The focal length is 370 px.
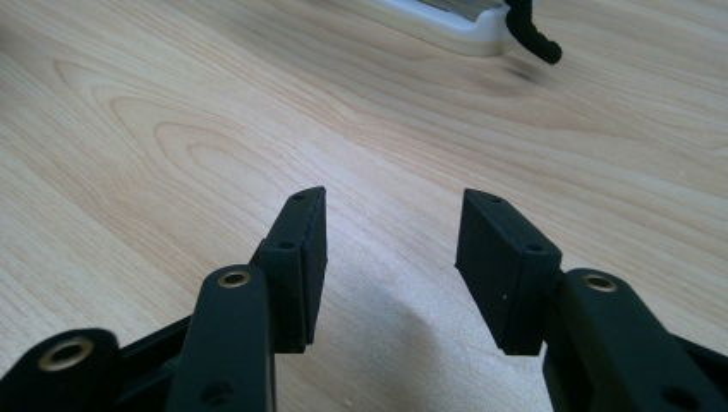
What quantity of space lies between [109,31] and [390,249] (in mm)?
200

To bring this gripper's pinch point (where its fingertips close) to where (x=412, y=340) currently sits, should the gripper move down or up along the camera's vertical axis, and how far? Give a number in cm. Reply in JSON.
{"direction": "down", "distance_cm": 3.7}

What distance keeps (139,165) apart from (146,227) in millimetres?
32

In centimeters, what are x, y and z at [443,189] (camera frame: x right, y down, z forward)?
(3.4, -0.7, 15.7)

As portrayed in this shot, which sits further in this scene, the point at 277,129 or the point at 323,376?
the point at 277,129

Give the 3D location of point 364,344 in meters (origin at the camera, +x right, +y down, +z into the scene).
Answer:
(0.000, 0.044, 0.119)

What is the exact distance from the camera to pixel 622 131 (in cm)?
18.6

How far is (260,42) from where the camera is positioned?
0.684 feet

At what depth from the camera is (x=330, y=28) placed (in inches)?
8.71

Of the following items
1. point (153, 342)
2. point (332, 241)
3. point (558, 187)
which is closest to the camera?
point (153, 342)

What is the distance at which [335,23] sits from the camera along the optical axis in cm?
22.5

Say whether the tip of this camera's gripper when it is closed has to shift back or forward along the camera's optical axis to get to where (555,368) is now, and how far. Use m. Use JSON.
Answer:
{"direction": "back", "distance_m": 0.045}

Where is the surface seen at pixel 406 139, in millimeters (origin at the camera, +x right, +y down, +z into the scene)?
(20, -30, 172)

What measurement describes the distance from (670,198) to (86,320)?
0.756ft

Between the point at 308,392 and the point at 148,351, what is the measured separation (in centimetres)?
5.9

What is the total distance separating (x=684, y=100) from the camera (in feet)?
0.670

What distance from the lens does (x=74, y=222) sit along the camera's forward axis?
137 millimetres

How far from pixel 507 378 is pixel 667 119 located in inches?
6.70

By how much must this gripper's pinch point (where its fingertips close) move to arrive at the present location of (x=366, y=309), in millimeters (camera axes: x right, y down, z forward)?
(-8, 28, 13)

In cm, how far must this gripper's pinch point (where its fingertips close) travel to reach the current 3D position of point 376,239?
3.0

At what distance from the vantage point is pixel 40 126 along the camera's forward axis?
0.163 metres

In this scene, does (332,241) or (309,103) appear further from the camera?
(309,103)

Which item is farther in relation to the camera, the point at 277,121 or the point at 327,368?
the point at 277,121

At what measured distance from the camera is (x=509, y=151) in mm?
172

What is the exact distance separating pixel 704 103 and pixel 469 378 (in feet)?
0.686

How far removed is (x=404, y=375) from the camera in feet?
0.374

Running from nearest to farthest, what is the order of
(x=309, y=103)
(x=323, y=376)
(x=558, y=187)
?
(x=323, y=376) < (x=558, y=187) < (x=309, y=103)
